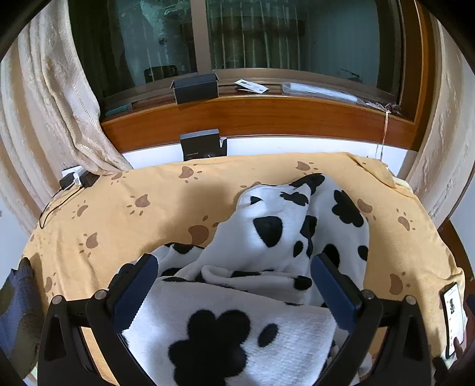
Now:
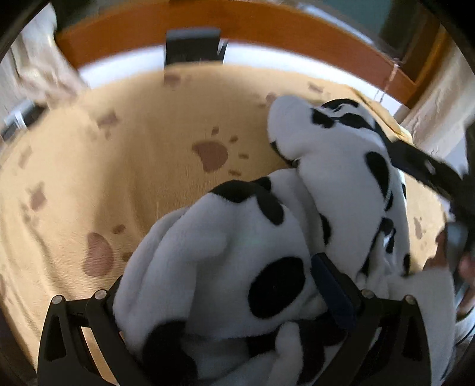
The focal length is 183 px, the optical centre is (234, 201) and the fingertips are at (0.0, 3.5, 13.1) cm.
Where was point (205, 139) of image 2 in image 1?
[197, 224]
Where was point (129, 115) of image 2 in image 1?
[155, 199]
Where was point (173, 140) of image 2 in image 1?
[178, 223]
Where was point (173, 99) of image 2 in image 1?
[184, 190]
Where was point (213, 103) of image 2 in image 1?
[209, 195]
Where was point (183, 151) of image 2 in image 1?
[182, 231]
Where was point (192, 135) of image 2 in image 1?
[190, 220]
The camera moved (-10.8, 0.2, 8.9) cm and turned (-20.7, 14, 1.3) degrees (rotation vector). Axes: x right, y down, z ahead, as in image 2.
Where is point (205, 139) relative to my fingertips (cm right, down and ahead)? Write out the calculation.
Same point in image 1: (197, 224)
Lens distortion: small
With the camera's turn undone = (197, 224) rotated by (20.7, -14, -1.3) degrees = (145, 157)
Disparity in x = 145 − 205 = -60 px
Pixels from centre = 145 − 234 = -89 px
Depth = (focal length × move right − pixels from centre × move ahead) / disparity = (183 × (-10.8) − (-89) × 8.9) / (-60) = (-1976.4 − (-792.1)) / (-60) = -1184.3 / (-60) = 19.7 cm
Right of the camera ≈ -3.2 cm
Down from the camera ≈ -7.0 cm
Offset = (right, down, depth) − fingertips = (-3.2, -7.0, 19.7) − (0.0, 3.5, 13.1) = (-3.2, -10.5, 6.6) cm
Between the fingers? no
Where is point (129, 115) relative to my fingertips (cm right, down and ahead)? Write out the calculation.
Same point in image 1: (155, 199)
Lens distortion: too large to triangulate
Depth by eye ≈ 20.8 cm
Right of the camera ≈ -14.9 cm
Down from the camera ≈ -12.2 cm
Offset = (right, down, depth) − fingertips = (-14.9, -12.2, 20.8) − (0.0, 3.5, 13.1) = (-14.9, -15.7, 7.7) cm
Between the fingers? no
